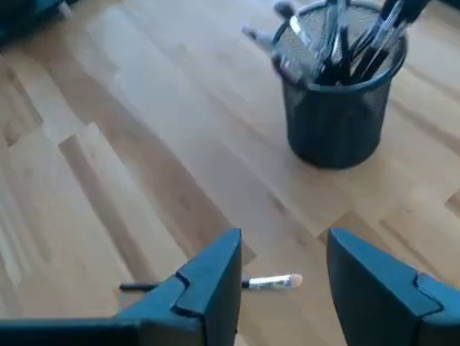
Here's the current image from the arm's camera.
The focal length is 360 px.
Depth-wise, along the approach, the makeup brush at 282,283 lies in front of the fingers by 13 centimeters.
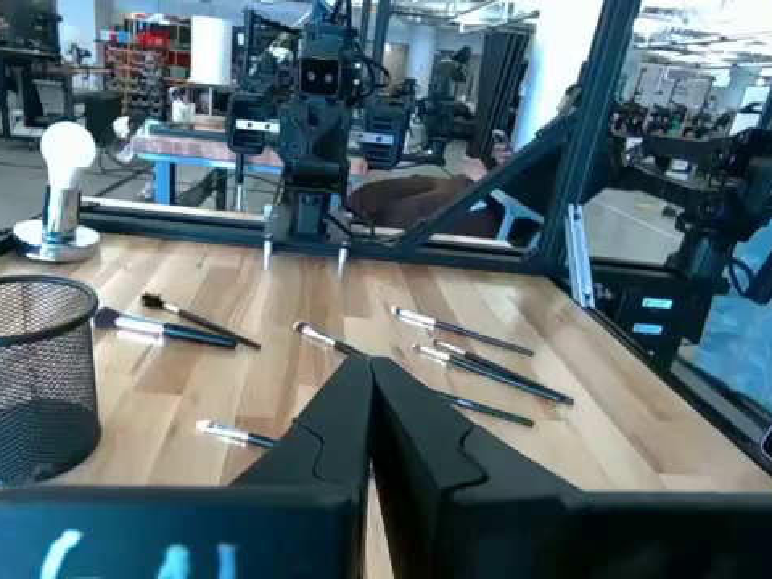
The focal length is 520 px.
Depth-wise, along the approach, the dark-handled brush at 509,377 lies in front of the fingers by 33 centimeters.
